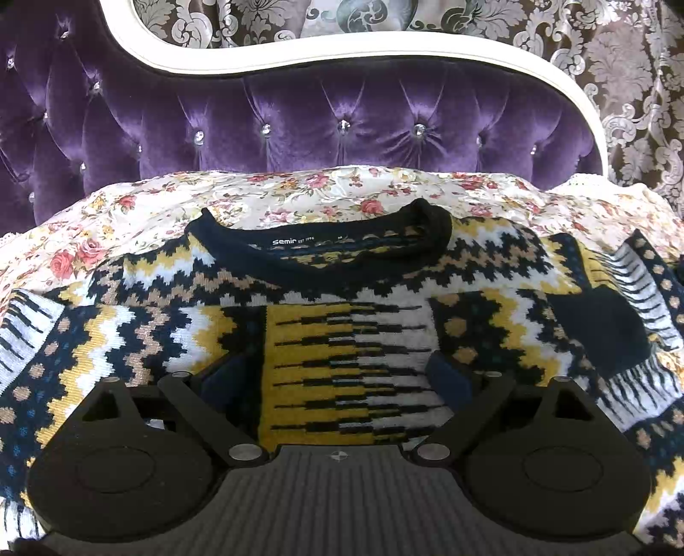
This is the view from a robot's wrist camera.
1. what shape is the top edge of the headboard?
curved and wavy
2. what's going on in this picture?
a black gripper is in front of a patterned sweater laid out on a bed with a floral cover and a purple tufted headboard.
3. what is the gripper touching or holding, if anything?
looks like the patterned sweater
4. Between the floral bedspread located at [299, 192] and the purple tufted headboard located at [342, 119], what's closest to the camera?
the floral bedspread
